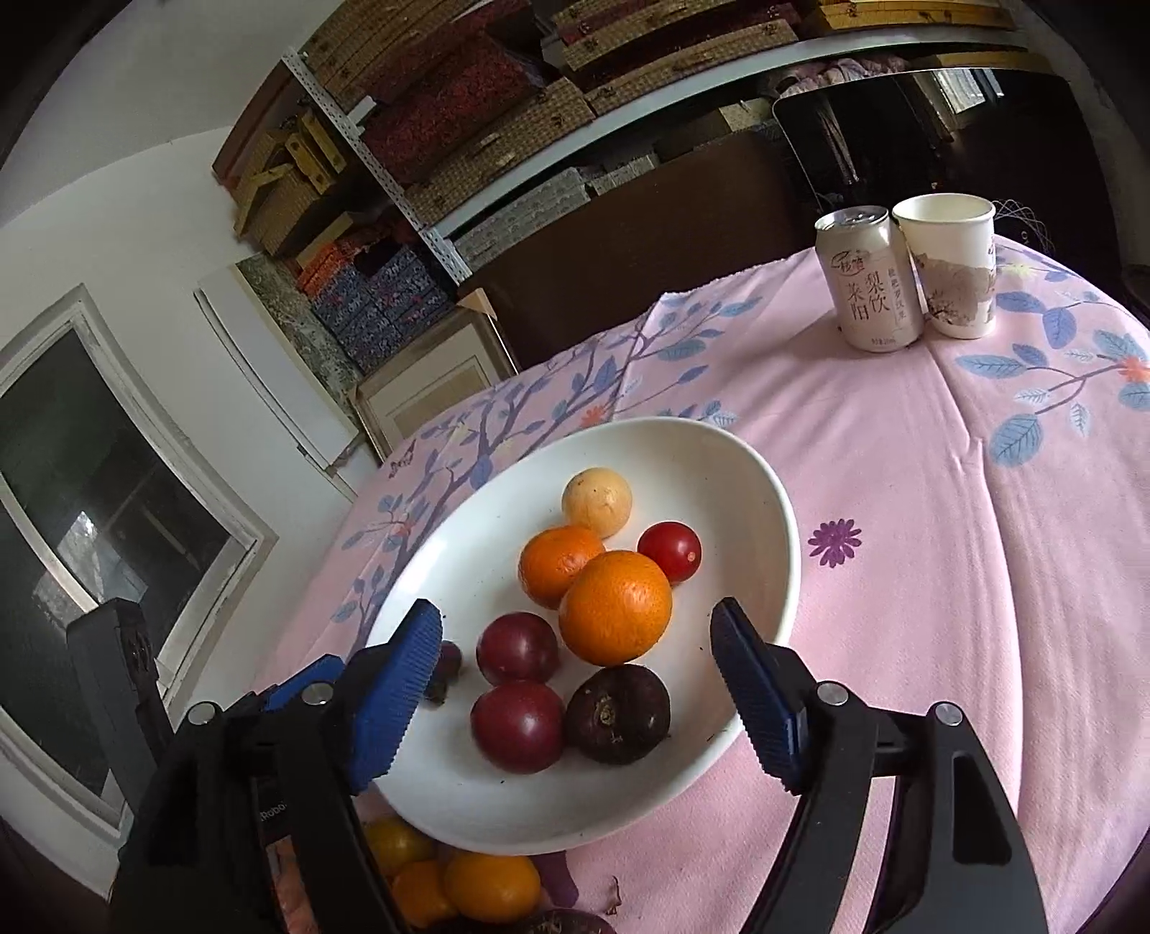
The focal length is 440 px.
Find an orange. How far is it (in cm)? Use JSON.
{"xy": [617, 608], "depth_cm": 15.4}
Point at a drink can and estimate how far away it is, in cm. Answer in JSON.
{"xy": [860, 248], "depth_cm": 19.3}
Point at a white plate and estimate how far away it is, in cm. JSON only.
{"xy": [688, 471], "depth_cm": 23.7}
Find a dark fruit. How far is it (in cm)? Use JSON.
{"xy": [617, 718], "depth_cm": 14.4}
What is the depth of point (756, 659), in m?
0.08
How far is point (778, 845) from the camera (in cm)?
10.0
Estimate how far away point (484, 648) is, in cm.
18.6
